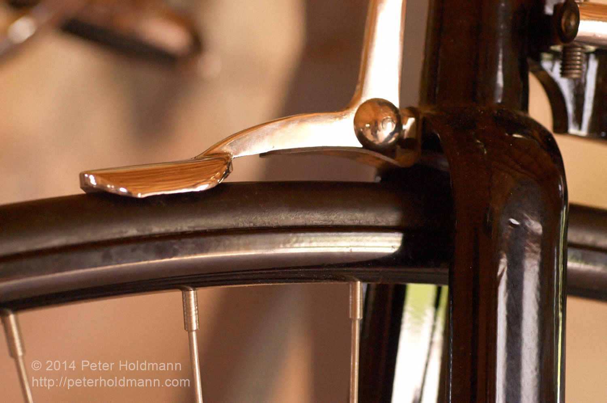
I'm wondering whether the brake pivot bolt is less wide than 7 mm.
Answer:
no
